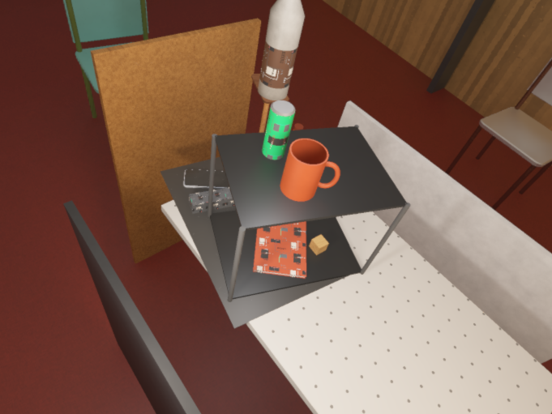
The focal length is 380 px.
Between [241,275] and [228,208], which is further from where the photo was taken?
[228,208]

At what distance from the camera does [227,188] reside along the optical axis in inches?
45.79

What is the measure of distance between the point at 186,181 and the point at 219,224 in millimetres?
192

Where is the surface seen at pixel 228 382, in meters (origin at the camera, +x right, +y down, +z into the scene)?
(-0.197, 0.722, 1.580)

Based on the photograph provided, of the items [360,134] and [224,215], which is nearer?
[360,134]

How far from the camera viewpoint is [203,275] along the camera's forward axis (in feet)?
6.11

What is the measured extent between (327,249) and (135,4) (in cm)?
183.3

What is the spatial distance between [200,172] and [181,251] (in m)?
0.81

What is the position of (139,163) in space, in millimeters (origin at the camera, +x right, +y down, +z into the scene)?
(-507, -162, 1396)

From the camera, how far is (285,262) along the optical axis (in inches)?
41.63

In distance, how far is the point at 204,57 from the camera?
1257mm

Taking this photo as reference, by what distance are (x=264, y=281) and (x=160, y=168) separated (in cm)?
72.5

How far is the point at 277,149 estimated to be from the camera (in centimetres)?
85.2

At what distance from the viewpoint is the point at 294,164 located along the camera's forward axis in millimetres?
745

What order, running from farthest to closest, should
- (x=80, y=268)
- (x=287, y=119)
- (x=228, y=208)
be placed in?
(x=80, y=268) → (x=228, y=208) → (x=287, y=119)

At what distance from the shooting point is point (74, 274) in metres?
1.76

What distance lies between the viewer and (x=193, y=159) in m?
1.58
